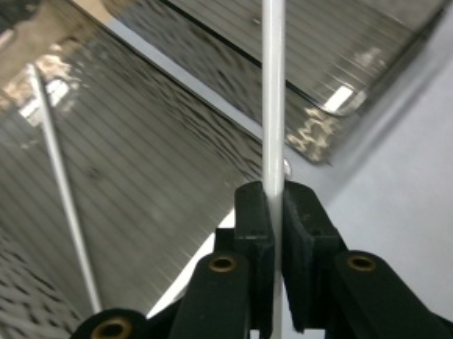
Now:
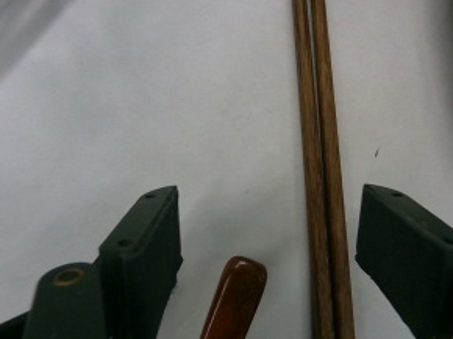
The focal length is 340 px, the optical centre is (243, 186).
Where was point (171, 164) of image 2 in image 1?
[434, 242]
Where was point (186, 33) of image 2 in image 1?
[435, 172]
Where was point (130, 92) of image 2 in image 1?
[407, 202]
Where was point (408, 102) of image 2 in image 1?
out of view
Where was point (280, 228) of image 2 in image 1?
out of view
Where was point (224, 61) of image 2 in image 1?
out of view
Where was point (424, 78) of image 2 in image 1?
out of view
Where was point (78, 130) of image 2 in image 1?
[381, 221]
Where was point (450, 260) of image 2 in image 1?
on the gripper
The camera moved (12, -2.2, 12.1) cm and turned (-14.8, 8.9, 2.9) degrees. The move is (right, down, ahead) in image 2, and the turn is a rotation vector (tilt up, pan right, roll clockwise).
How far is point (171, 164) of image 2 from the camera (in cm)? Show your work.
Same point in image 1: (434, 242)
Lens distortion: small
Corrected for the turn = (434, 242) rotated by (14.8, -8.9, -2.9) degrees = (369, 145)
Disparity in x = 369 − 171 = 198 px
Pixels from centre = 369 − 243 = 126 px
Depth = (focal length × move right − pixels from centre × move ahead) ÷ disparity = (340 × 12 − 126 × 12.1) ÷ 198 = (4080 − 1524.6) ÷ 198 = 2555.4 ÷ 198 = 12.9 cm
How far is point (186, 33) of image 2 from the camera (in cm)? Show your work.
Same point in image 1: (435, 172)
Lens distortion: small
Corrected for the turn = (435, 172) rotated by (14.8, -8.9, -2.9) degrees = (374, 77)
Disparity in x = 374 − 186 = 188 px
Pixels from centre = 374 − 243 = 131 px
Depth = (focal length × move right − pixels from centre × move ahead) ÷ disparity = (340 × 12 − 131 × 12.1) ÷ 188 = (4080 − 1585.1) ÷ 188 = 2494.9 ÷ 188 = 13.3 cm
